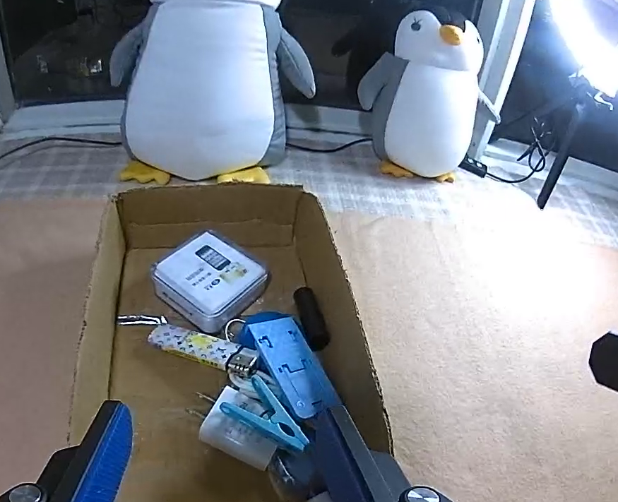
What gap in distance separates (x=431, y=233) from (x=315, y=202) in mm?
171

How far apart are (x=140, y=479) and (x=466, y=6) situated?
639mm

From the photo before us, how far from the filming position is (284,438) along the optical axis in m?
0.231

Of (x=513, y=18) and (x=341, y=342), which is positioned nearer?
(x=341, y=342)

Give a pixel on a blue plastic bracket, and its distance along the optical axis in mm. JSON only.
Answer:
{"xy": [283, 360], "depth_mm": 281}

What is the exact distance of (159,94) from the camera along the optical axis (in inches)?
15.84

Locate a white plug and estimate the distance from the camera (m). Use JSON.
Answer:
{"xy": [237, 438], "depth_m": 0.237}

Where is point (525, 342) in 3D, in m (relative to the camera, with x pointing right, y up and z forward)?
(0.213, -0.080, 0.379)

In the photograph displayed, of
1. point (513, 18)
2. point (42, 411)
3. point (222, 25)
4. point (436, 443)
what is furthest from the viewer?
point (513, 18)

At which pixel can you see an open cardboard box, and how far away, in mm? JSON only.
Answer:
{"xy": [96, 311], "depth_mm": 263}

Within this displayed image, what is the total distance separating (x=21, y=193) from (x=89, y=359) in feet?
0.968

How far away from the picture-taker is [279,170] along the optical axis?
0.505 meters

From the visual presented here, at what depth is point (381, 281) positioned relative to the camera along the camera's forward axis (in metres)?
0.399

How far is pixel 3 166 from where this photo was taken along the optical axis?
447 mm

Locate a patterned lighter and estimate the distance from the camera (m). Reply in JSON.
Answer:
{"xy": [191, 346], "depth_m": 0.287}

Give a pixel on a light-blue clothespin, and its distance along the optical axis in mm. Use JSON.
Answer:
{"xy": [280, 416], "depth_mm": 240}

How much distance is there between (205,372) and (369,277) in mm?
177

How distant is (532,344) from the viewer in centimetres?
37.7

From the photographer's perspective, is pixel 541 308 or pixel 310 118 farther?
pixel 310 118

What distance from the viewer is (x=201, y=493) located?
231mm

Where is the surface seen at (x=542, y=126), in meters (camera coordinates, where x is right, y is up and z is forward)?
(0.352, 0.188, 0.563)

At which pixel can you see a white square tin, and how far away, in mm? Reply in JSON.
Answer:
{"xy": [209, 279], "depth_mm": 321}

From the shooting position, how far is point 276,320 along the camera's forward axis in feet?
1.006
